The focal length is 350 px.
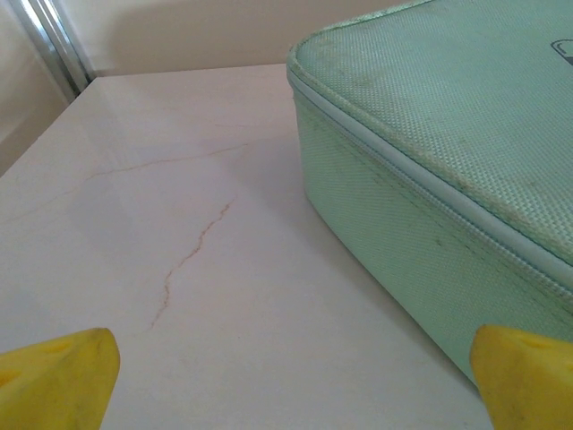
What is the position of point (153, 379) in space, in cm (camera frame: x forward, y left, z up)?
(16.6, 6.4, -7.9)

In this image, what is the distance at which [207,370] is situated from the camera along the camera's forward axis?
167 millimetres

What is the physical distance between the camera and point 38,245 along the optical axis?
236mm

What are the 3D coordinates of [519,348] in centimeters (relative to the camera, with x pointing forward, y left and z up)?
(7.5, -5.0, -2.9)

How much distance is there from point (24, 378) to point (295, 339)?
123 mm

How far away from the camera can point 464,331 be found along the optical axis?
136 mm

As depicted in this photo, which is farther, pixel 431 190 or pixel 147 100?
pixel 147 100

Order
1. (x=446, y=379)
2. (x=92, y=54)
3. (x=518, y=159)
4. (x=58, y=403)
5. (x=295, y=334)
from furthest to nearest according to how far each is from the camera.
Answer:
(x=92, y=54), (x=295, y=334), (x=446, y=379), (x=518, y=159), (x=58, y=403)

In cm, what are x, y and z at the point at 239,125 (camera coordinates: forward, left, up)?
(31.6, 4.3, 7.8)

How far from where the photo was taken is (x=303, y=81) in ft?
0.57

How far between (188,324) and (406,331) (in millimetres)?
110

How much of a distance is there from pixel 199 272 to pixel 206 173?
3.69 inches

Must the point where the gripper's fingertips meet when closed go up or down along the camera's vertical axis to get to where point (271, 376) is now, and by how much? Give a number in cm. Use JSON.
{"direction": "down", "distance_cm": 4.1}

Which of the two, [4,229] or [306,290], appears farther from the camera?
[4,229]

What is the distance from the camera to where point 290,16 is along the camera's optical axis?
397 mm

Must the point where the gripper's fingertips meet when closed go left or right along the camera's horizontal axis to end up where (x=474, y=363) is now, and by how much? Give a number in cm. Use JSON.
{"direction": "right", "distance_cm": 4.8}

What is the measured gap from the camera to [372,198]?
157mm

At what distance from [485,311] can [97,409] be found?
121mm

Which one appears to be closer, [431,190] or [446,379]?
[431,190]

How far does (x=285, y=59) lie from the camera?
43.1 cm

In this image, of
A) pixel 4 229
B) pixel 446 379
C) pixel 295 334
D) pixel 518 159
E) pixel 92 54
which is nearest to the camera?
pixel 518 159

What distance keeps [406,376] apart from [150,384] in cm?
11.8

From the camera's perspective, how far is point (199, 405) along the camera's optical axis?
156 millimetres

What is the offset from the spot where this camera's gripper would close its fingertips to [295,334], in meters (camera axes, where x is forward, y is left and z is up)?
(0.081, -0.003, -0.026)

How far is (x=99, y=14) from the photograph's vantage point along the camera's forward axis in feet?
1.33

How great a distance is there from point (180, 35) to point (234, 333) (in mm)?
378

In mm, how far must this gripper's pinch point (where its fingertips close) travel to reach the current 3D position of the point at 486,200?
72
